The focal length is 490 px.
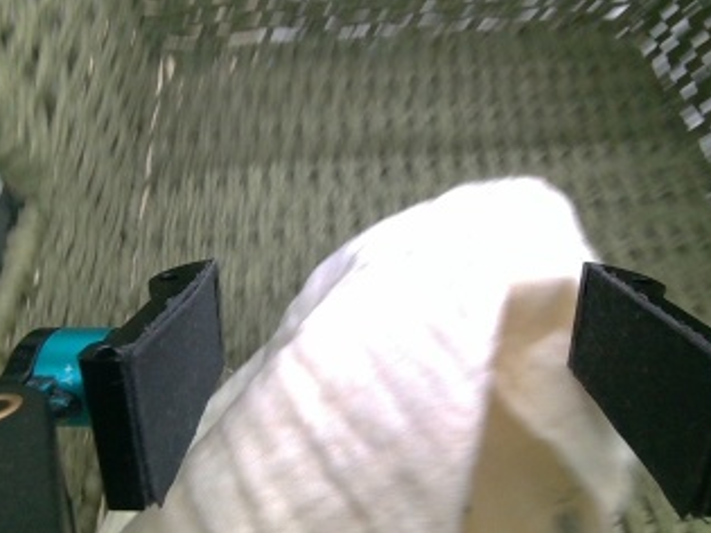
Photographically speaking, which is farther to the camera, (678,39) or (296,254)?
(678,39)

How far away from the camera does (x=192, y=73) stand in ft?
0.80

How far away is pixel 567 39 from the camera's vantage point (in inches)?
9.92

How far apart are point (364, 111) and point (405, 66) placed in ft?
0.12

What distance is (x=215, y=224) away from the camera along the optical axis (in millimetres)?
201

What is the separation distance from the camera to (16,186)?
118 millimetres

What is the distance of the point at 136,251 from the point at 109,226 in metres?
0.02

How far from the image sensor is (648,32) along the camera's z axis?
24.3 cm

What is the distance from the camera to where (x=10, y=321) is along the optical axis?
0.11 m

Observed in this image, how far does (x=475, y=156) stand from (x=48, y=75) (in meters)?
0.16

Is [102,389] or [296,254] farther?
[296,254]

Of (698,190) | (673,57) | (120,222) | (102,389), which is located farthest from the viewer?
(673,57)

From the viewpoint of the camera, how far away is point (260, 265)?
0.628 feet

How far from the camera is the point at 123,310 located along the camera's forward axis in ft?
0.59

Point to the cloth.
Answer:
(414, 378)

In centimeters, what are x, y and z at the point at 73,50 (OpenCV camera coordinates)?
(-8.9, -6.8, 15.2)

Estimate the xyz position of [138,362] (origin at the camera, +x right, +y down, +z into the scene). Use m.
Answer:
(-0.029, 0.013, 0.065)

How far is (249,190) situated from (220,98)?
0.196ft
